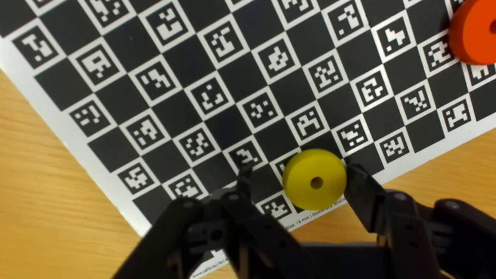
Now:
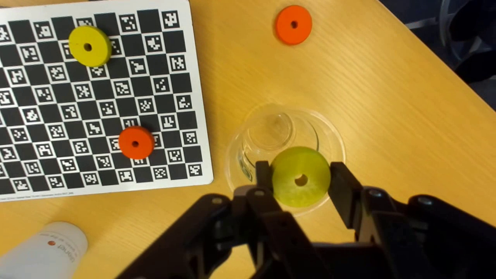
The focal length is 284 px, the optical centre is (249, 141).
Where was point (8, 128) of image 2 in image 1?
[239, 104]
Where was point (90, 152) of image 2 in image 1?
[389, 94]
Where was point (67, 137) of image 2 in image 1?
[345, 78]
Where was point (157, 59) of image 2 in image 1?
out of view
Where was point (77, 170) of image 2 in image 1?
[369, 140]
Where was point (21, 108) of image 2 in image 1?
[256, 52]
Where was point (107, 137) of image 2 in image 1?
[420, 45]
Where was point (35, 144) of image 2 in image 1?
[289, 118]
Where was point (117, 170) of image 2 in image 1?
[440, 110]
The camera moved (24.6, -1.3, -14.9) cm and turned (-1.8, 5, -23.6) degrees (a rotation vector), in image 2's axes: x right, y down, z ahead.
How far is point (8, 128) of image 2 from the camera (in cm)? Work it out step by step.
In image 1: (239, 104)
Lens distortion: small
Corrected for the turn = (239, 104) rotated by (1.8, -5, 23.6) degrees = (232, 89)
Disparity in x = 232 − 8 = 224 px
Pixels from centre = 232 − 249 = -17 px
Depth = (focal length × move right − pixels from centre × move ahead) / disparity = (284 × 24.6 − (-17) × (-14.9)) / 224 = (6986.4 − 253.3) / 224 = 6733.1 / 224 = 30.1 cm
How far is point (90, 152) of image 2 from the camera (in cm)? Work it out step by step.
In image 1: (389, 94)
Lens distortion: small
Corrected for the turn = (389, 94) rotated by (1.8, -5, 23.6) degrees = (369, 140)
Disparity in x = 369 − 90 = 279 px
Pixels from centre = 369 − 249 = 120 px
Depth = (focal length × move right − pixels from centre × move ahead) / disparity = (284 × 24.6 − 120 × (-14.9)) / 279 = (6986.4 − (-1788)) / 279 = 8774.4 / 279 = 31.4 cm
